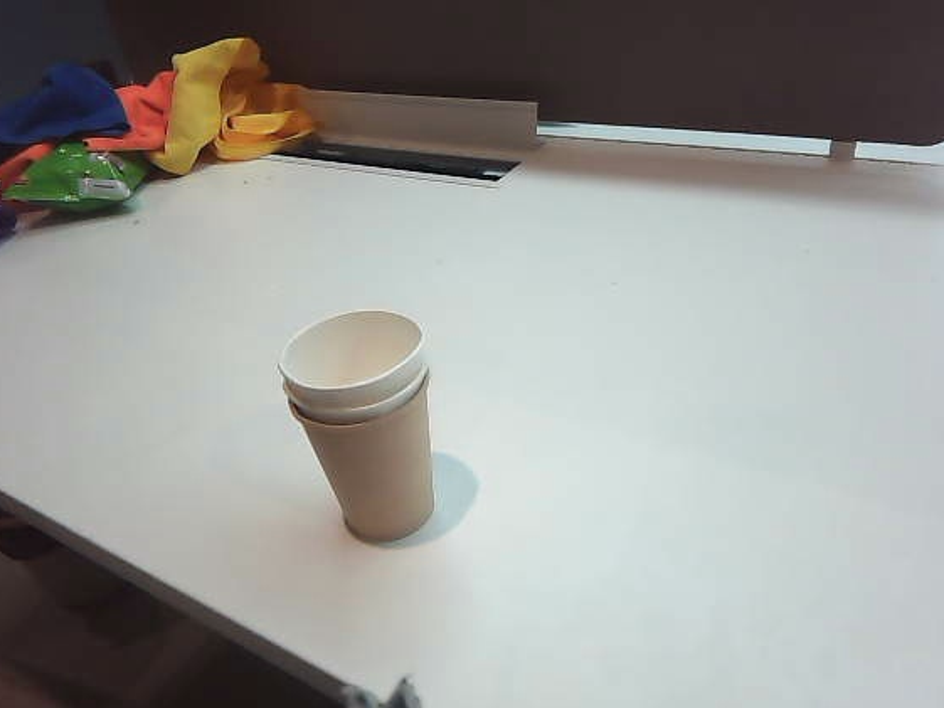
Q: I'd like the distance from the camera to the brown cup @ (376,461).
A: Around 394 mm
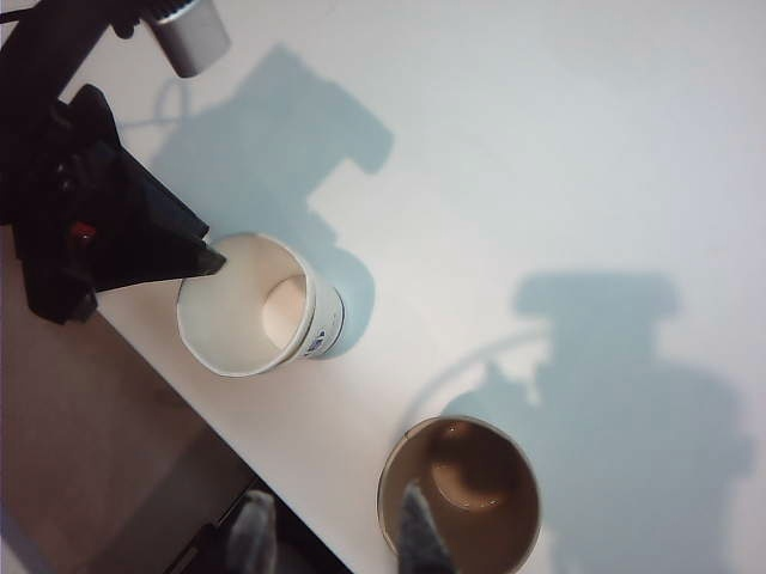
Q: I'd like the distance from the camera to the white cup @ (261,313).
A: Around 385 mm
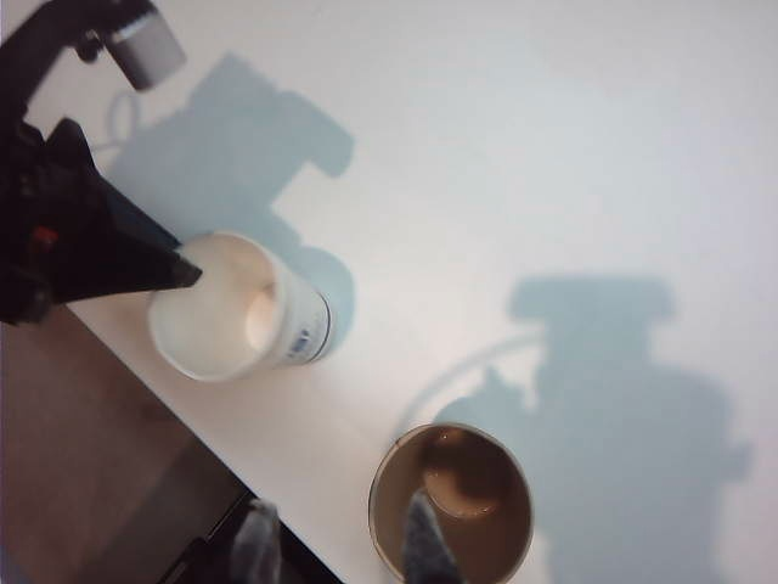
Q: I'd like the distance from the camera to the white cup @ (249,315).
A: Around 367 mm
